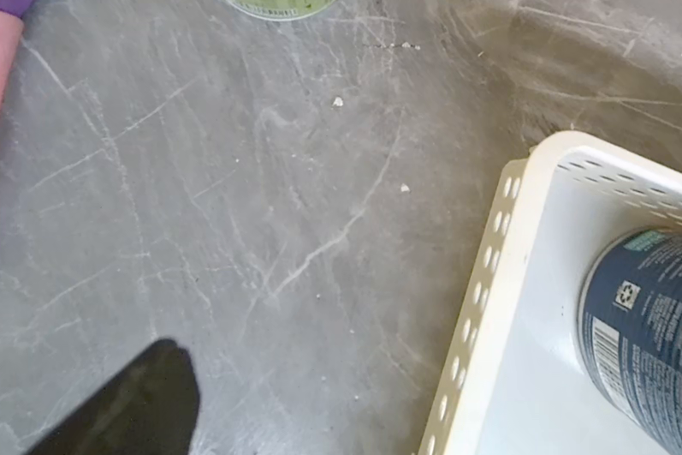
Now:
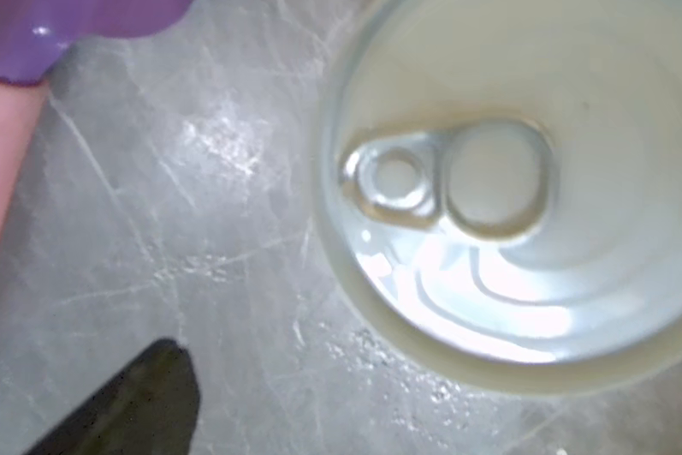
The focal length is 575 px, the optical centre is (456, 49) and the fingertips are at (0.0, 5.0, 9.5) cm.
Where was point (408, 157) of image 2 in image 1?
out of view
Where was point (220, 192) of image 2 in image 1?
[136, 68]
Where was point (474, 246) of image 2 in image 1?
out of view
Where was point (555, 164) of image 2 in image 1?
out of view
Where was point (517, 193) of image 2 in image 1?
out of view
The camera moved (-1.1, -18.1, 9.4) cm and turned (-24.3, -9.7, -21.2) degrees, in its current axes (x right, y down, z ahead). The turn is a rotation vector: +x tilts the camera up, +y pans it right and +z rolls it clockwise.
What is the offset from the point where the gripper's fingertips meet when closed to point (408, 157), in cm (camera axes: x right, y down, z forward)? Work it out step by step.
Same point in image 1: out of view, so can't triangulate
Depth by eye ≈ 8.7 cm
Right of the camera = (x - centre x) · depth / focal length = (408 - 456) · 8.7 / 575 = -0.7 cm
Down from the camera = (y - centre y) · depth / focal length = (157 - 49) · 8.7 / 575 = 1.6 cm
Offset = (right, down, depth) - fingertips = (-0.7, 1.6, 8.7) - (0.0, 5.0, 9.5) = (-0.7, -3.4, -0.8) cm
Would the fingertips close on that exact spot? no
